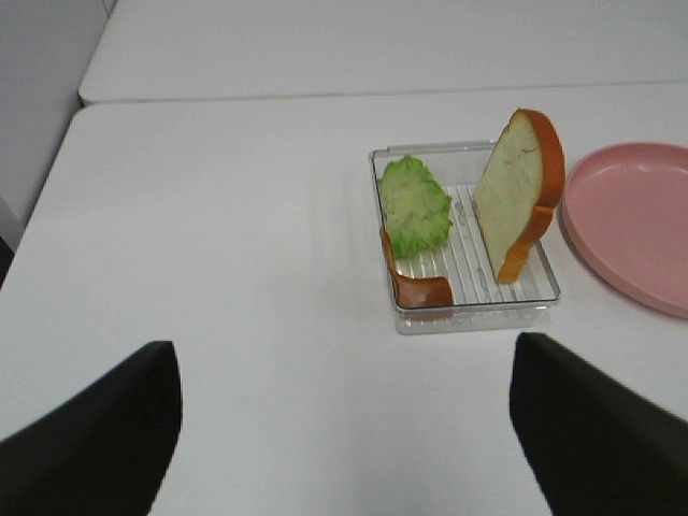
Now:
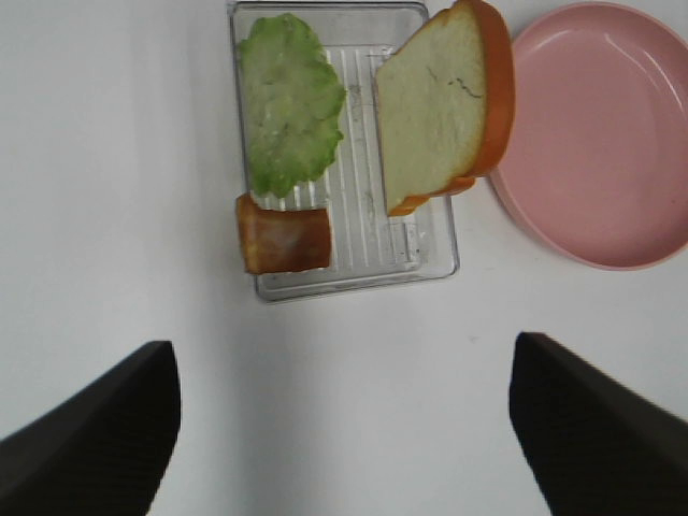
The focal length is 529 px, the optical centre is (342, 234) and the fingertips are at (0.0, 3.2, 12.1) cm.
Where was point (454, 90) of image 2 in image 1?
[521, 158]
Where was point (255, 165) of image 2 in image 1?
[390, 236]
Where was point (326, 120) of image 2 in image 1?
[439, 213]
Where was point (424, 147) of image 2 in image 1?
[511, 208]
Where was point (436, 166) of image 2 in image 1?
[521, 210]
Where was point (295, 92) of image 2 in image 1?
[415, 195]
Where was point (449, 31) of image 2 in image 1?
[512, 131]
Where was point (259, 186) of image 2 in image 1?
[394, 250]
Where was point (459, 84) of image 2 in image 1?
[523, 152]
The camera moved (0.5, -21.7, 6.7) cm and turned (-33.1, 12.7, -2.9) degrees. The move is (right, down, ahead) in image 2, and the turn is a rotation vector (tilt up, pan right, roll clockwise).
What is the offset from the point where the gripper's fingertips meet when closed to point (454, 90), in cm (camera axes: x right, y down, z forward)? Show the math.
In image 1: (521, 158)
Lens distortion: small
Corrected for the turn = (521, 158) rotated by (33.1, -12.7, 2.9) degrees = (441, -203)
Shift in y = -203 − 90 = -293 px
Pixels from centre = -203 − 234 = -437 px
Depth = (focal length × move down − pixels from centre × move ahead) / shift = (529 × (-21.7) − (-437) × 6.7) / (-293) = (-11479.3 − (-2927.9)) / (-293) = -8551.4 / (-293) = 29.2 cm
Right of the camera = (x − centre x) × depth / focal length = (454 − 342) × 29.2 / 529 = 6.2 cm
Down from the camera = (y − centre y) × depth / focal length = (90 − 234) × 29.2 / 529 = -7.9 cm
From the fingertips = (right, down, depth) − fingertips = (6.2, -7.9, 29.2) − (0.0, 3.2, 12.1) = (6.2, -11.1, 17.1) cm
Between the fingers? no
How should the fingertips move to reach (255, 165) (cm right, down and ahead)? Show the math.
In image 1: (390, 236)
Lens distortion: small
Corrected for the turn = (390, 236) rotated by (33.1, -12.7, 2.9) degrees = (275, -110)
Shift in y = -110 − 165 = -275 px
Pixels from centre = -110 − 234 = -344 px
Depth = (focal length × move down − pixels from centre × move ahead) / shift = (529 × (-21.7) − (-344) × 6.7) / (-275) = (-11479.3 − (-2304.8)) / (-275) = -9174.5 / (-275) = 33.4 cm
Right of the camera = (x − centre x) × depth / focal length = (255 − 342) × 33.4 / 529 = -5.5 cm
Down from the camera = (y − centre y) × depth / focal length = (165 − 234) × 33.4 / 529 = -4.4 cm
From the fingertips = (right, down, depth) − fingertips = (-5.5, -4.4, 33.4) − (0.0, 3.2, 12.1) = (-5.5, -7.6, 21.3) cm
Between the fingers? no
